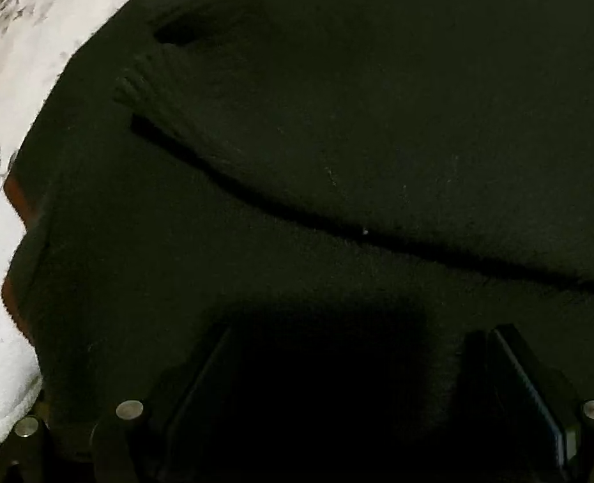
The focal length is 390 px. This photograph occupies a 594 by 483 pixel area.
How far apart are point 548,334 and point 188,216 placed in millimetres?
141

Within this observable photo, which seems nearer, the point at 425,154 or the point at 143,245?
the point at 425,154

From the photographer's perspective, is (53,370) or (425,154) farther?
(53,370)

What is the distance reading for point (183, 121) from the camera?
0.483 ft

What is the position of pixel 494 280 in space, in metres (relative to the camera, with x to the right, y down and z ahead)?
(0.062, 0.013, 0.113)

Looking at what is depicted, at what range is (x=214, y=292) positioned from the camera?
14.5 cm

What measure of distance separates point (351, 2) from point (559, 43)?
84 mm

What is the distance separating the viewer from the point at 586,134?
100 mm

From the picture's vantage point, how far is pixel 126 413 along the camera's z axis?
0.254 feet

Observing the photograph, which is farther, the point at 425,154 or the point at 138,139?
the point at 138,139

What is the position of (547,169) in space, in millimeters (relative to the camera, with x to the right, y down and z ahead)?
(77, -22, 102)

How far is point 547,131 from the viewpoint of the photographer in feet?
0.344

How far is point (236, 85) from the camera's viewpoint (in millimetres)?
147

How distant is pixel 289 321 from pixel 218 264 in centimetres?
3.7

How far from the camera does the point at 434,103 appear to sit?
0.395 feet

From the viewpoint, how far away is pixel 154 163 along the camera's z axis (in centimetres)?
17.3

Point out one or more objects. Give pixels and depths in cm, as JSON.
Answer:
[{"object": "dark knitted garment", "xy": [428, 98], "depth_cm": 12.2}]
